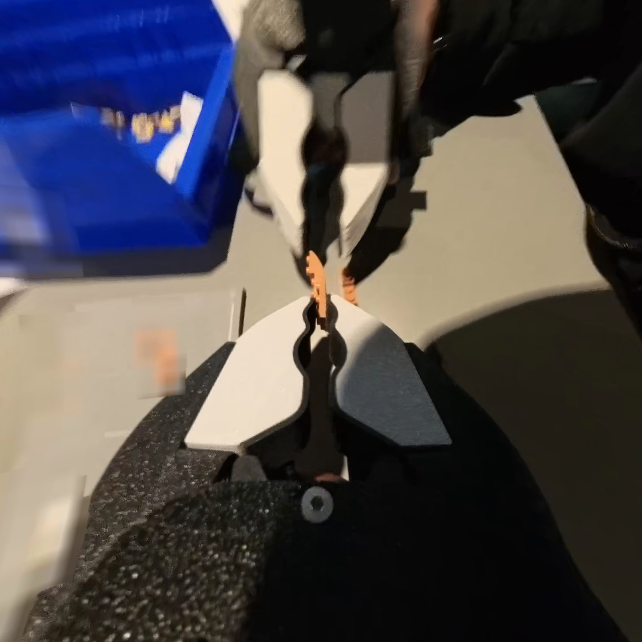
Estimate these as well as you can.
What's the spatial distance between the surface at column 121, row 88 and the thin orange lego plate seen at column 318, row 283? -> Approximately 0.331 metres.
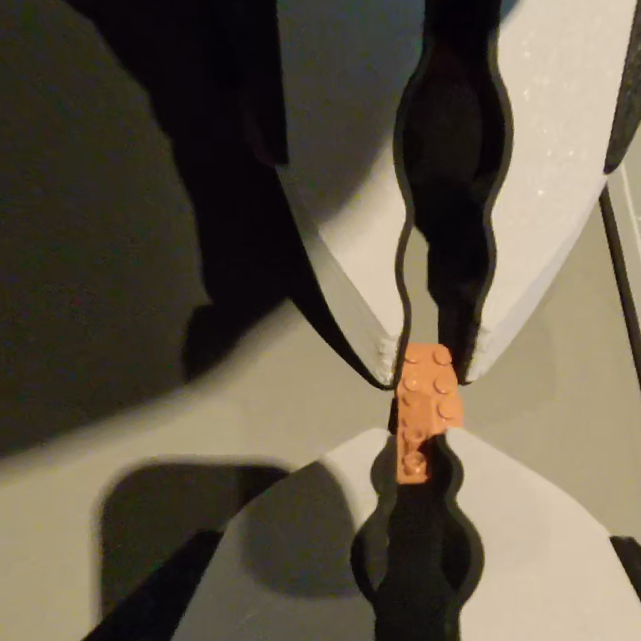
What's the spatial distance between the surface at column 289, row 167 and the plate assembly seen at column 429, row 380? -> Approximately 0.059 metres.
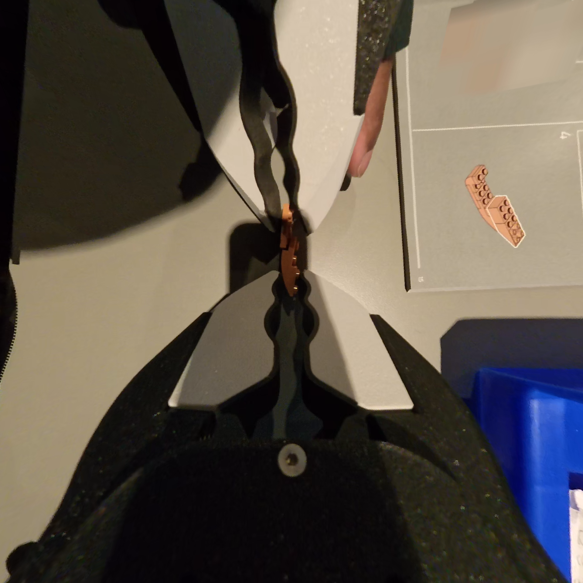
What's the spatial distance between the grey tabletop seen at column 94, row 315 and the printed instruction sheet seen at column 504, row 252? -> Approximately 0.247 metres.
